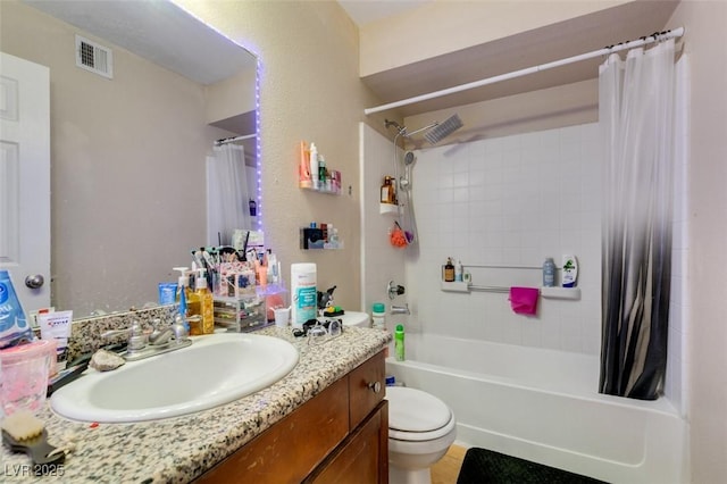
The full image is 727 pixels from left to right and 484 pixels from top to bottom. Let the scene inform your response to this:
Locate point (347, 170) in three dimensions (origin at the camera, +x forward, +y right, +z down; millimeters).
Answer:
(1880, -100, -431)

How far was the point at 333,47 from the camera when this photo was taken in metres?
1.74

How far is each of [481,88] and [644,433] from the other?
2.11m

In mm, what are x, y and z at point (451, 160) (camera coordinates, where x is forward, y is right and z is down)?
(2521, 717, -662)

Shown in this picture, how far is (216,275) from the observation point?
105 cm

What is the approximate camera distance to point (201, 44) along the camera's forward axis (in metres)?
1.05

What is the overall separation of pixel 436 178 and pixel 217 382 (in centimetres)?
222

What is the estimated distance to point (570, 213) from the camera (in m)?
2.13

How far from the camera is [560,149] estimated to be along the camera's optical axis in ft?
7.07

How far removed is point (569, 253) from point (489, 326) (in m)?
0.76

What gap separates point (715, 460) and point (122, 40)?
2311 millimetres

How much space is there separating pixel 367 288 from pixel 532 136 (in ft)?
5.29

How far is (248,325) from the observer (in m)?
1.03

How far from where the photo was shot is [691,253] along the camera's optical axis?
1.30 metres

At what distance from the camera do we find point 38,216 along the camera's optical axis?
0.69 m

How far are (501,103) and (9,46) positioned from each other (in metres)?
2.54

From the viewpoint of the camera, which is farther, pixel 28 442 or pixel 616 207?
pixel 616 207

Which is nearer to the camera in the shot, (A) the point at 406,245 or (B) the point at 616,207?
(B) the point at 616,207

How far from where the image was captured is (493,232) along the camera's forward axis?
2369mm

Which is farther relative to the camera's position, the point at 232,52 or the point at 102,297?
the point at 232,52

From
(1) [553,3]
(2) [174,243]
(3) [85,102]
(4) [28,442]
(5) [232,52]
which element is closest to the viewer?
(4) [28,442]

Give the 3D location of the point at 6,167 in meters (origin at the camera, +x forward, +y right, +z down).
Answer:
(0.65, -0.75, -0.16)

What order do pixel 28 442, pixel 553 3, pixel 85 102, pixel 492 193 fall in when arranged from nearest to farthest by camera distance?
pixel 28 442 < pixel 85 102 < pixel 553 3 < pixel 492 193
